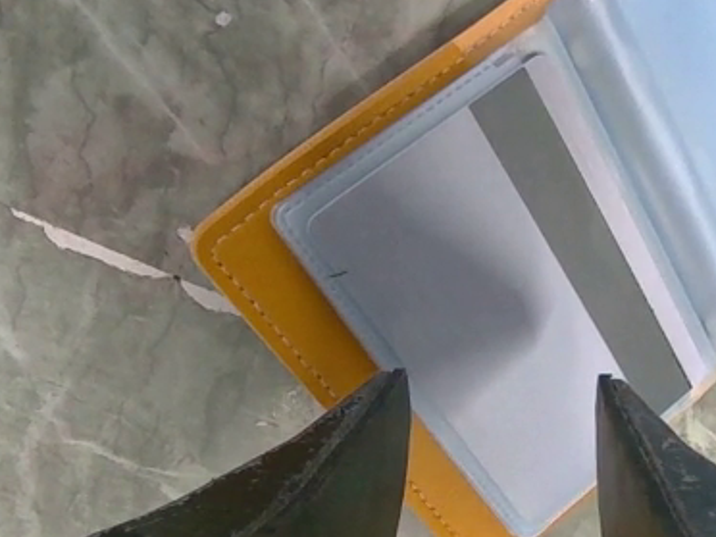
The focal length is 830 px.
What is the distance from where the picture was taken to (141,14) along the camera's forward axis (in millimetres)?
140

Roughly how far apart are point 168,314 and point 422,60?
0.207 ft

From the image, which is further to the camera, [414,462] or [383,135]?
[414,462]

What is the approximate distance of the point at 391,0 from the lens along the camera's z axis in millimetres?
149

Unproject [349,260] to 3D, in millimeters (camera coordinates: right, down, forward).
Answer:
(-1, -1, 151)

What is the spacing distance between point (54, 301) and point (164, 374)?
0.022 m

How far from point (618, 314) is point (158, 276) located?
0.089m

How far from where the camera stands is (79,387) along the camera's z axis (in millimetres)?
154

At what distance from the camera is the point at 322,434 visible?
0.112 meters

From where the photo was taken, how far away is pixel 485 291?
15.8 cm

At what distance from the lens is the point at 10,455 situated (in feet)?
0.505

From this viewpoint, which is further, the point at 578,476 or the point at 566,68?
the point at 578,476

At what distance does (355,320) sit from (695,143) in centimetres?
7.8

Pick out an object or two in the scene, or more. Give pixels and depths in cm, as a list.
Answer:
- silver-grey credit card (491, 272): 15.7 cm

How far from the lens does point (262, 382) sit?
0.533 feet

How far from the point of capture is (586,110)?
0.154m

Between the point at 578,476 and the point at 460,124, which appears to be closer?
the point at 460,124

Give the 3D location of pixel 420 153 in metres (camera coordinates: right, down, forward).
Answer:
(0.011, -0.020, 0.147)
